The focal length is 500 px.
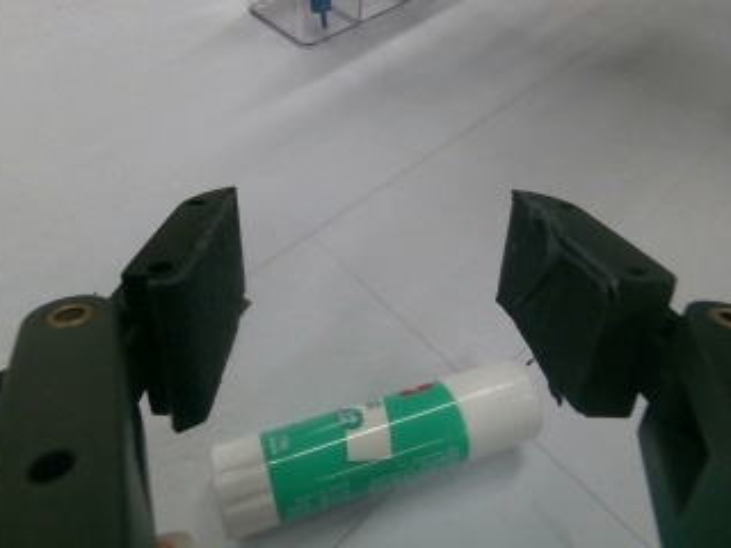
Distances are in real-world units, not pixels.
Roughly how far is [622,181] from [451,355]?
13.4 centimetres

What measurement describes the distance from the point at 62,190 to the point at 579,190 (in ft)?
0.770

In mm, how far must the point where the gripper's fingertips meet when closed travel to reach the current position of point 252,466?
67

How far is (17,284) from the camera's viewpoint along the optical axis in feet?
0.594

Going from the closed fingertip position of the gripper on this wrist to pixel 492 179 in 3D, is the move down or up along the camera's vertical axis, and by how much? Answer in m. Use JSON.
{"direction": "up", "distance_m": 0.040}

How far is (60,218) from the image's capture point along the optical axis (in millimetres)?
201

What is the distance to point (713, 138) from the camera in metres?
0.272

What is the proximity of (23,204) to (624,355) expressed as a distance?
226mm

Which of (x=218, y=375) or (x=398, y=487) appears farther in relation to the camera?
(x=398, y=487)

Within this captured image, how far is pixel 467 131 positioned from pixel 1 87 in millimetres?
240

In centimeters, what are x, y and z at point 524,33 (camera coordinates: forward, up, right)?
(31.5, 15.1, 9.9)

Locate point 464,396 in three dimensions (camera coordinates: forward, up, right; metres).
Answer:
(0.148, -0.036, 0.029)

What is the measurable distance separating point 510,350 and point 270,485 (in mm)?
102

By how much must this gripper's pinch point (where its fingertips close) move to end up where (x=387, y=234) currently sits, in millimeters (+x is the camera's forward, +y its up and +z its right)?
(106, 12, 10)

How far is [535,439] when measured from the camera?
0.554 feet

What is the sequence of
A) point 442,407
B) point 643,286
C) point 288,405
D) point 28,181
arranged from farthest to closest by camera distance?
point 28,181, point 288,405, point 442,407, point 643,286

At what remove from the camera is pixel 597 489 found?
0.162 meters

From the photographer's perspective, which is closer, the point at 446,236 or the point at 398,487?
the point at 398,487

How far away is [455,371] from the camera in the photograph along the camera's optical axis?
18.0 cm

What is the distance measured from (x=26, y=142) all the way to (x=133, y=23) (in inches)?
4.30

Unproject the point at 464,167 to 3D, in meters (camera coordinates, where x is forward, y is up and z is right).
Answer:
(0.241, 0.051, 0.047)

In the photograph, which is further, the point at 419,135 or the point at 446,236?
the point at 419,135

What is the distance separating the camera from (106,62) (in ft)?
0.860

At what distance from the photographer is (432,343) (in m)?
0.186

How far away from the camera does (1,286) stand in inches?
7.07

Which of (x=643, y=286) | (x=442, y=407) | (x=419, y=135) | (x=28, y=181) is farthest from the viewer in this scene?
(x=419, y=135)

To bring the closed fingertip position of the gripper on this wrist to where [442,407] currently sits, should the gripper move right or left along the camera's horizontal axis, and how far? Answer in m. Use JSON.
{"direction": "right", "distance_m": 0.023}
